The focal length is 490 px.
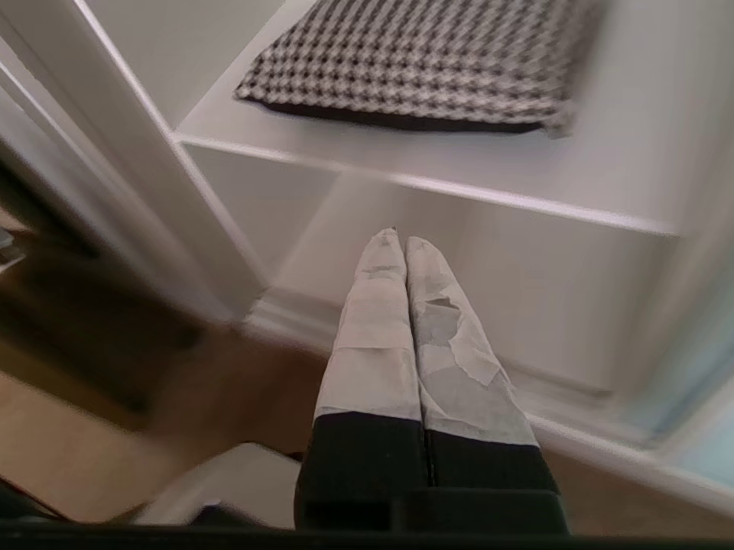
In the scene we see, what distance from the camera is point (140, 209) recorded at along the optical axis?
2.503 feet

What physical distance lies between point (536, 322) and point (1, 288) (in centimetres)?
148.9

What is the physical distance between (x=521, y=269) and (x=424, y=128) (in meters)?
0.51

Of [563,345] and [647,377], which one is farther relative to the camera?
[563,345]

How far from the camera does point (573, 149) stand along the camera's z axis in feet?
1.89

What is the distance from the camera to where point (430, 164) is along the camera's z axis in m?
0.61

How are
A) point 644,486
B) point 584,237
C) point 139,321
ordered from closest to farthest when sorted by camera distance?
point 644,486 < point 584,237 < point 139,321

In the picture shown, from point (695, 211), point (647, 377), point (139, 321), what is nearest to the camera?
point (695, 211)

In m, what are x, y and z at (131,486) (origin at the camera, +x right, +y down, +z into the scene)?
(-0.508, 0.456, 1.038)

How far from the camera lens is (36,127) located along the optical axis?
602 mm

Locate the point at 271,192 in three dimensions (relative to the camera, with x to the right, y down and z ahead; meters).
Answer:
(-0.202, -0.174, 1.037)

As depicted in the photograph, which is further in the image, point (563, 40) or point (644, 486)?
point (644, 486)

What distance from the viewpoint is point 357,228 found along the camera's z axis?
3.823 ft

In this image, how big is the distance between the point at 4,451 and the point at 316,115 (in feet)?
3.80

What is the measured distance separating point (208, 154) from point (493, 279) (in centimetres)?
60.2

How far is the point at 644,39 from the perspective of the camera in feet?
2.13

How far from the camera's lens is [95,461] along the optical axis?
3.575 ft

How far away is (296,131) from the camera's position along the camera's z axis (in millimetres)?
693

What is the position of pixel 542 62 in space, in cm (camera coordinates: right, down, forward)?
(17.9, -21.7, 50.5)

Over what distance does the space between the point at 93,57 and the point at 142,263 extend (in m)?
0.43

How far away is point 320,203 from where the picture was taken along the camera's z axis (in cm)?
121.9

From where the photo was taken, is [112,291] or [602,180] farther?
[112,291]

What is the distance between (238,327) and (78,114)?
1.973ft
